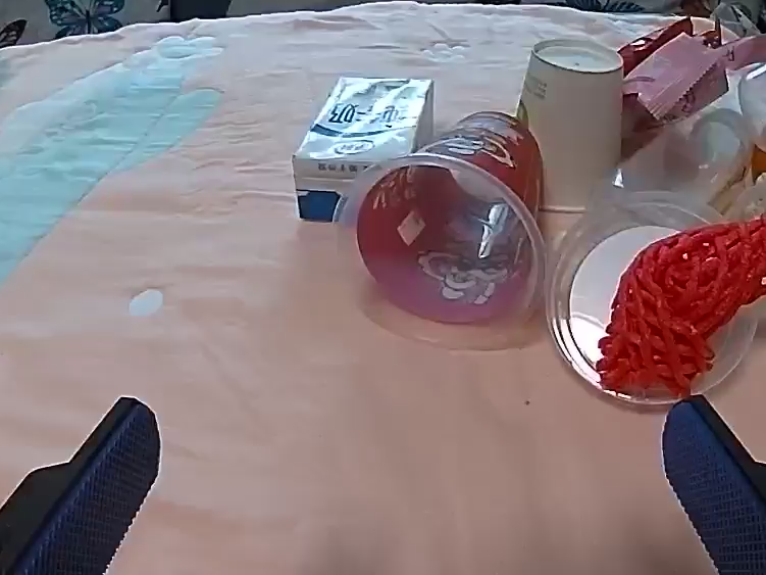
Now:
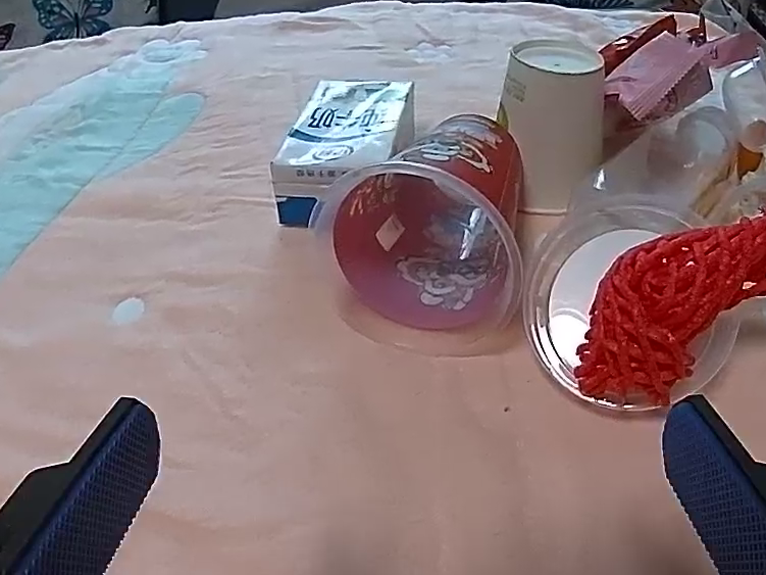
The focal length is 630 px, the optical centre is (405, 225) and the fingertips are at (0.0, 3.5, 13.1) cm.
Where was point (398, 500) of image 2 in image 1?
[413, 494]
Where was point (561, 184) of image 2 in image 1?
[580, 182]
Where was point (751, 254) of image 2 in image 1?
out of view
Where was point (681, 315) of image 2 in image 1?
[703, 308]
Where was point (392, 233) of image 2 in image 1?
[413, 228]
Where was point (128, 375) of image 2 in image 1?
[140, 368]
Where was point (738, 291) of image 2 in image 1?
[758, 286]
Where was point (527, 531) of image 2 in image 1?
[543, 525]
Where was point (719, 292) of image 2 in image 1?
[740, 286]
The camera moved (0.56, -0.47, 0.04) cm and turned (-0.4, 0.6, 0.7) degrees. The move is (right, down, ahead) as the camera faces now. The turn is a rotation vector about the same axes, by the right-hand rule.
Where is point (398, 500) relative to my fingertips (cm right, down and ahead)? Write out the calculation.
Match in image 1: (413, 494)
Lens distortion: too large to triangulate
Estimated depth ≈ 21.7 cm
Right of the camera ≈ -0.3 cm
Down from the camera ≈ 10.1 cm
From the fingertips = (right, down, depth) - fingertips = (-0.3, 10.1, 21.7) - (0.0, 3.5, 13.1) = (-0.3, 6.6, 8.6) cm
Is that point where the fingertips would close? no
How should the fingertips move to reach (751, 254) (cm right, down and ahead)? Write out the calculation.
Match in image 1: out of view, so can't triangulate
Estimated depth ≈ 20.1 cm
Right of the camera ≈ 12.4 cm
Down from the camera ≈ 1.0 cm
From the fingertips = (right, down, depth) - fingertips = (12.4, 1.0, 20.1) - (0.0, 3.5, 13.1) = (12.4, -2.5, 7.0) cm
Is that point where the fingertips would close? no
